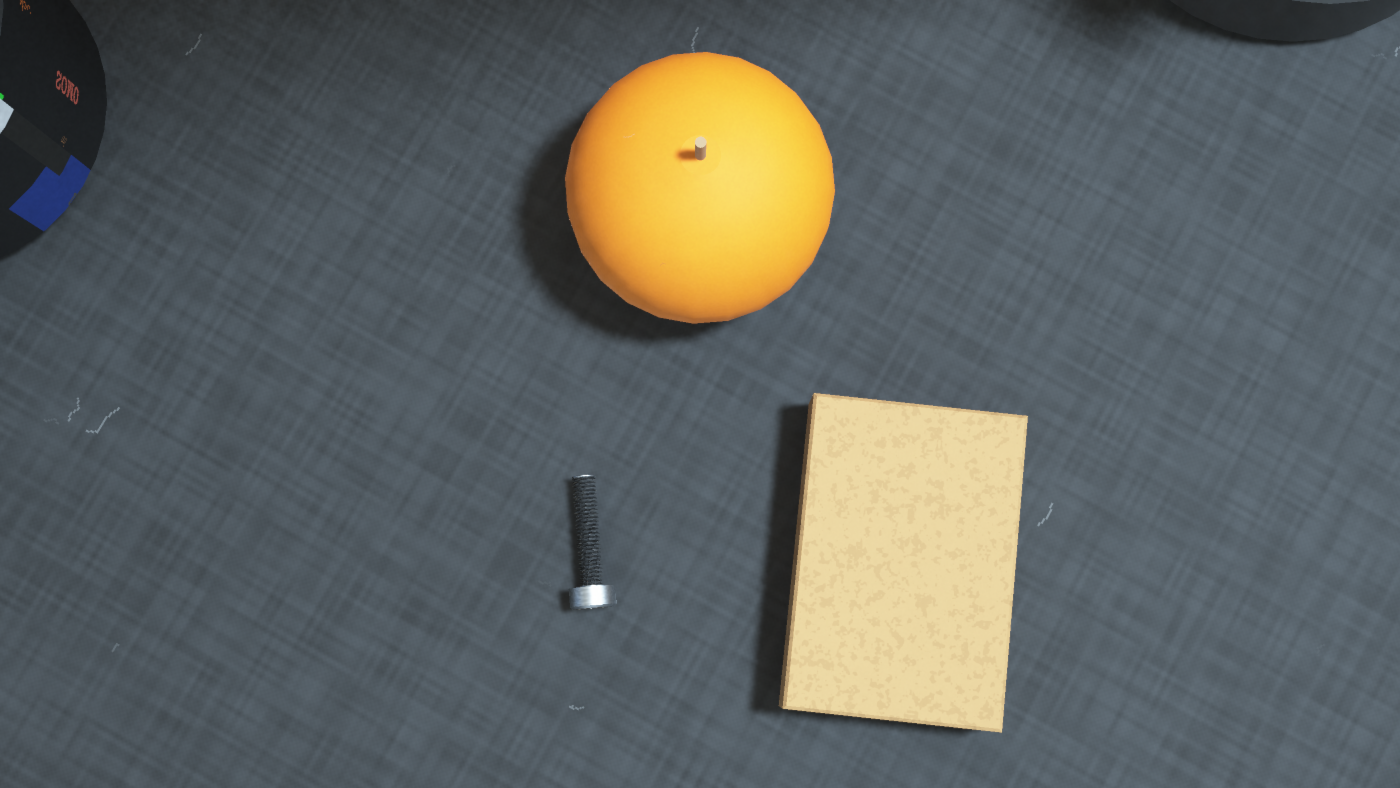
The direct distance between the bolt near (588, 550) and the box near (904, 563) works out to 8 cm.
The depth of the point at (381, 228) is 45 cm.
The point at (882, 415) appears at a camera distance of 42 cm.
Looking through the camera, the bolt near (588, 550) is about 43 cm away.
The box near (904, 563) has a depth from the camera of 42 cm.
